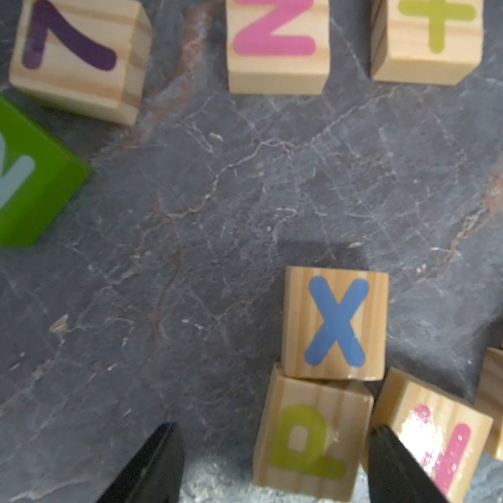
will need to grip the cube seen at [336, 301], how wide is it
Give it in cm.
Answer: around 3.0 centimetres
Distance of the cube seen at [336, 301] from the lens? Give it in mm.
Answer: around 97 millimetres
